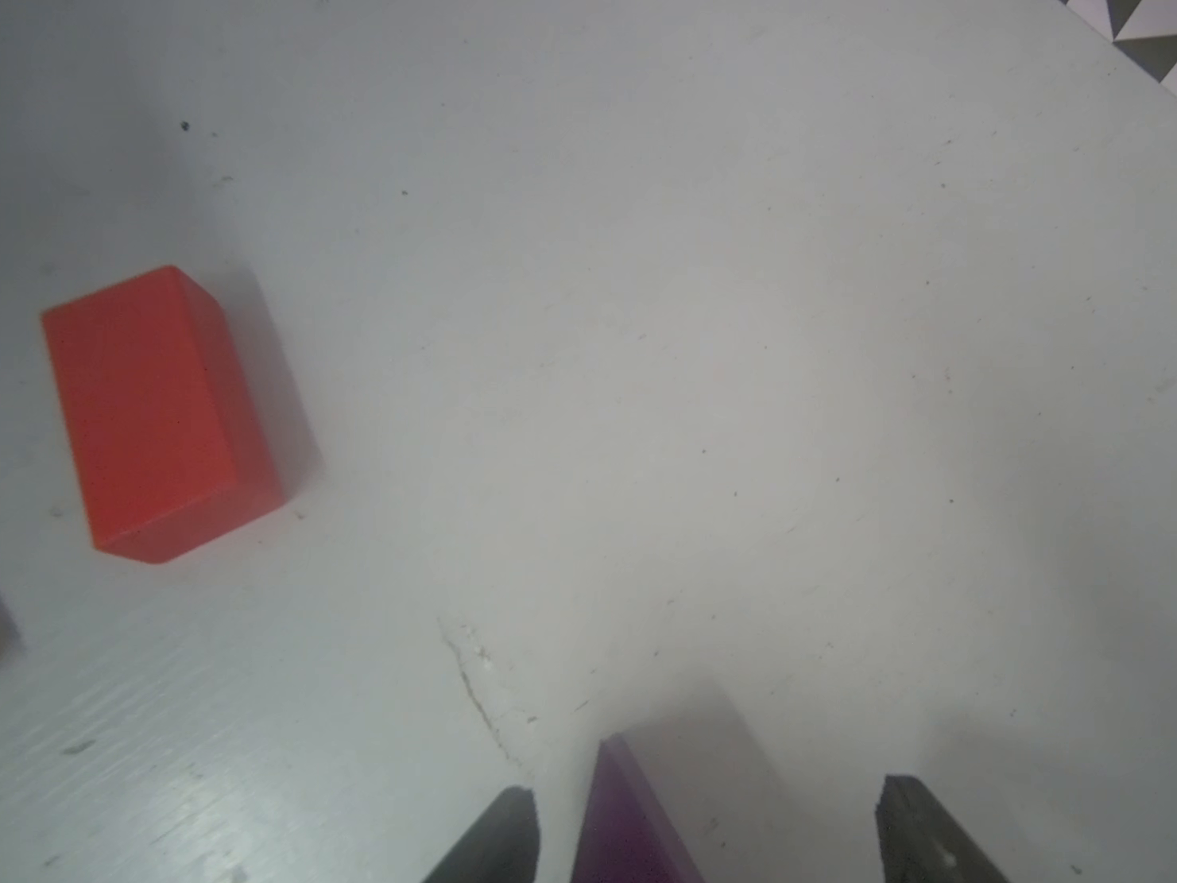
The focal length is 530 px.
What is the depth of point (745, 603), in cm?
12.7
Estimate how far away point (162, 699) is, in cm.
11.2
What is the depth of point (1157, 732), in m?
0.124
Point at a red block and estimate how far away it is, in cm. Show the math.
Pixel: (168, 442)
Edges: (110, 287), (197, 545)
Size in pixels = sqrt((197 - 110)**2 + (545 - 287)**2) = 272 px
Actual size ~ 5.9 cm
Distance = focal length * actual size / size in pixels = 530 * 5.9 / 272 = 11.5 cm
